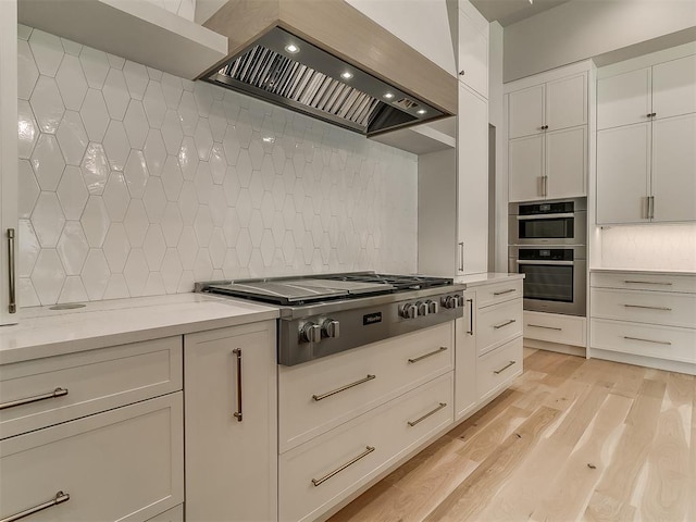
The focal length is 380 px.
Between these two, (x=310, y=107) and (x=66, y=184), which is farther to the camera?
(x=310, y=107)

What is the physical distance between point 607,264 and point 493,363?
7.84 feet

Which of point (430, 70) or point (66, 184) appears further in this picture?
point (430, 70)

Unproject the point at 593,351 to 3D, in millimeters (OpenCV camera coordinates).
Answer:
(2411, 893, 3697)

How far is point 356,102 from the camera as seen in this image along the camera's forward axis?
2.17 m

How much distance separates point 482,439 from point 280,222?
65.3 inches

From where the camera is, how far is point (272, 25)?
1.25 metres

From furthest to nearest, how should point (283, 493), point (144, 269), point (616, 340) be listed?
1. point (616, 340)
2. point (144, 269)
3. point (283, 493)

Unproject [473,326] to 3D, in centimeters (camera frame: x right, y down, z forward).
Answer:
(75, 39, 223)

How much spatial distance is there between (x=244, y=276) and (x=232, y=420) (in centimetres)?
85

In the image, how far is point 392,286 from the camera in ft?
5.47

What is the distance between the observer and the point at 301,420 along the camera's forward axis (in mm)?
1271

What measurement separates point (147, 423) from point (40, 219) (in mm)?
832

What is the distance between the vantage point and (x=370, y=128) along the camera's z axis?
2.38m

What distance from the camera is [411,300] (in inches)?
66.4

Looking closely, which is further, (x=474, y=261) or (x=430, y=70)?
(x=474, y=261)

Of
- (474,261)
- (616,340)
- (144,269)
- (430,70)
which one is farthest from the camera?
(616,340)

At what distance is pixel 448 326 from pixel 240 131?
146 cm

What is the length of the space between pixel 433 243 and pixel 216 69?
1857 millimetres

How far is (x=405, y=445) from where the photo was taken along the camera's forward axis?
5.68 ft

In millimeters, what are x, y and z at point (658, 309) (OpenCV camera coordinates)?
(2736, 426, 3314)

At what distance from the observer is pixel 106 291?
4.58 ft

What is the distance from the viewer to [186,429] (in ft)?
3.25
